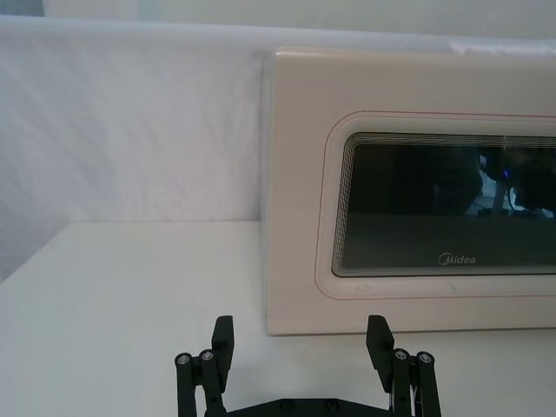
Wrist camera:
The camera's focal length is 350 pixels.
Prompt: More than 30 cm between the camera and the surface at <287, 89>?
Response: Nope

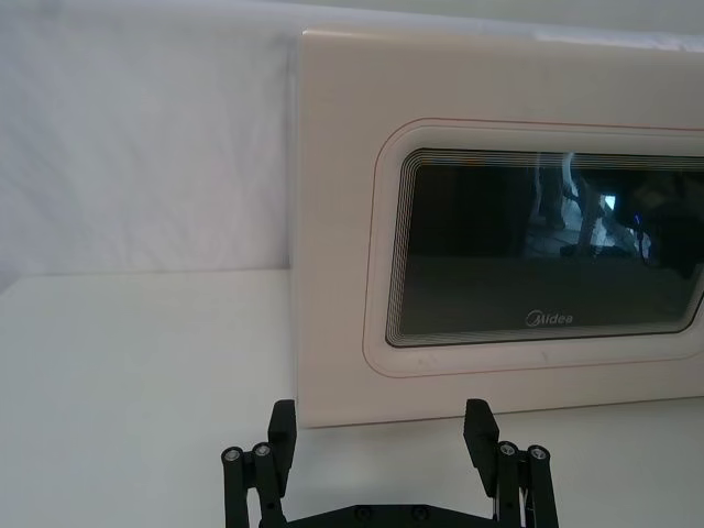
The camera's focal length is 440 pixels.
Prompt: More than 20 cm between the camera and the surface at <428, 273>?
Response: Yep

